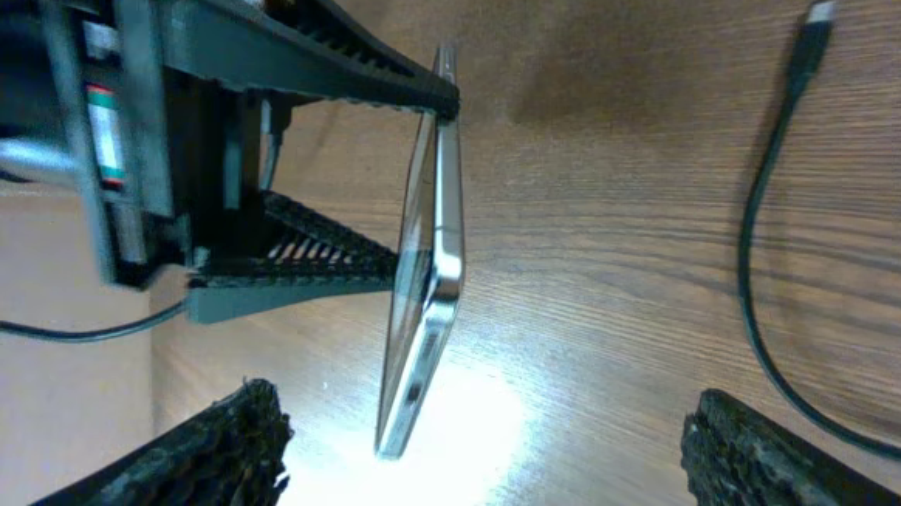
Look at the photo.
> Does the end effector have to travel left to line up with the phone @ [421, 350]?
yes
